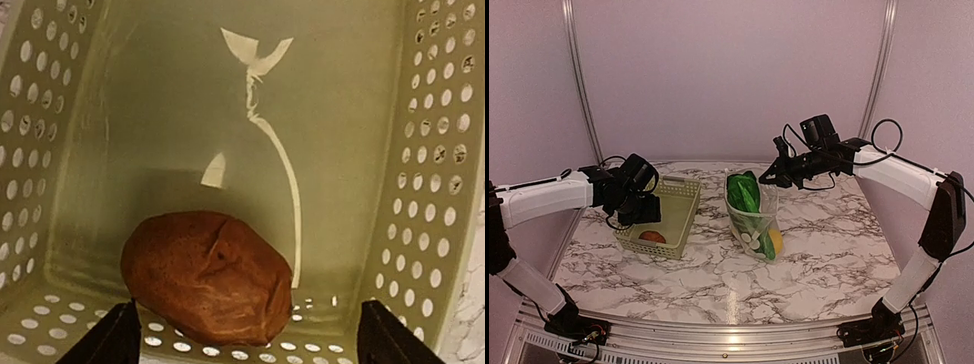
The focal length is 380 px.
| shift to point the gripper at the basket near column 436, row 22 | right 11 centimetres, then up 6 centimetres |
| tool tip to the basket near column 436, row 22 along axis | 14 centimetres |
